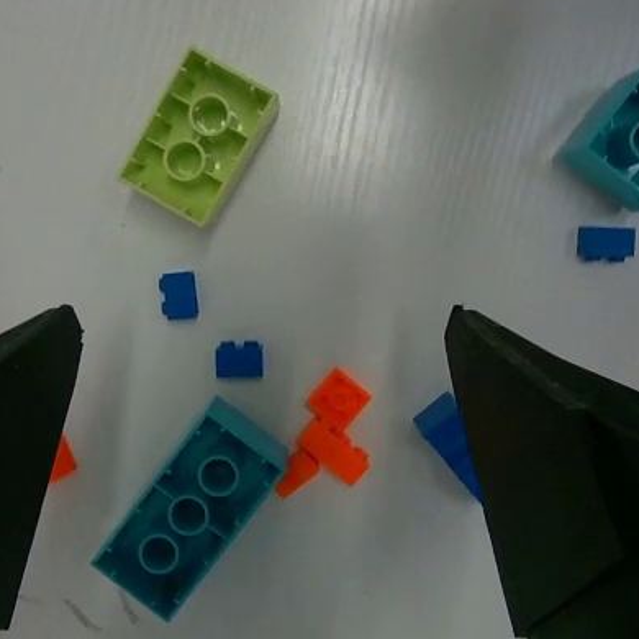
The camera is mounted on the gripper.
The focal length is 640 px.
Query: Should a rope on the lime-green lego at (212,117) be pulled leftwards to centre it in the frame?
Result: no
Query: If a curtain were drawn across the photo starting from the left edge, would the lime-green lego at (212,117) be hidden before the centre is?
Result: yes
